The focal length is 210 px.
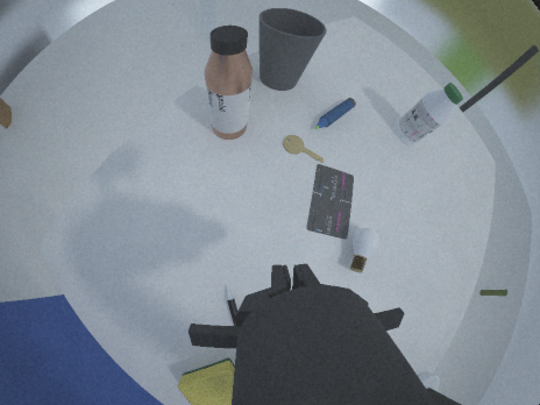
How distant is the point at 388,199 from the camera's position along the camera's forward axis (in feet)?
0.88

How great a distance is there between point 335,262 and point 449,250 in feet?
0.78

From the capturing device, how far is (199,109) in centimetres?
25.7

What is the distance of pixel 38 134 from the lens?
3.429ft

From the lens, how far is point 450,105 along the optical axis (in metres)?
0.20

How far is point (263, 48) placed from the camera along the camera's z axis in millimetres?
217

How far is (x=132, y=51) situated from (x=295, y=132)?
2.25 m

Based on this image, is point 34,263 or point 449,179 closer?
point 449,179

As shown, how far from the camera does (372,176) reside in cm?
27.3

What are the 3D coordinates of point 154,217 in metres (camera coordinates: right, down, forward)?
(-0.130, 0.016, 0.214)

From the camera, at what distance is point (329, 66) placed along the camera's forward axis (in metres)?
0.32

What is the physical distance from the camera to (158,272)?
0.656 feet

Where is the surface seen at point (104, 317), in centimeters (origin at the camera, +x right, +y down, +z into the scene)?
(-19.7, 13.7, 17.2)

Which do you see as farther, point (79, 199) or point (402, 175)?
point (402, 175)

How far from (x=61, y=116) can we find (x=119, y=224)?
208.2cm

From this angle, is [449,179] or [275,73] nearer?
[275,73]

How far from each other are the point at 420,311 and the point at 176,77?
1876 millimetres
